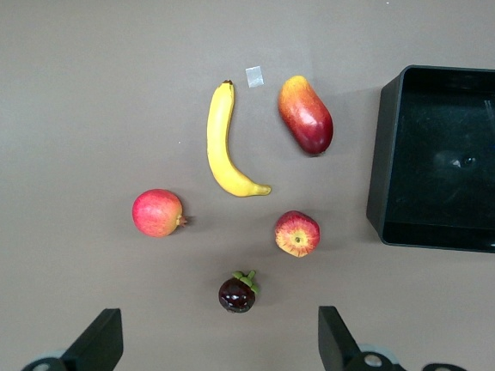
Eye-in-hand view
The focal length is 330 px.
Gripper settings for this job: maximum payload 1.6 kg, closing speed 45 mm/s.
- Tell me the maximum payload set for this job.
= The maximum payload is set to 1.6 kg.
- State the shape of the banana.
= Long and curved
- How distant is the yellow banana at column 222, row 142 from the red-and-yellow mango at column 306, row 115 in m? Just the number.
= 0.137
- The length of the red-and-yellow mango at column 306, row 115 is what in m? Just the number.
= 0.118
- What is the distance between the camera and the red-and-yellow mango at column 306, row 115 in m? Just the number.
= 0.485
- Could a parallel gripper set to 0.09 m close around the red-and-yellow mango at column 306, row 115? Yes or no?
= Yes
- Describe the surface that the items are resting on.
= The items rest on a plain, flat, grey-beige surface.
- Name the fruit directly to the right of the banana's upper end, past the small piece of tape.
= The red and yellow mango
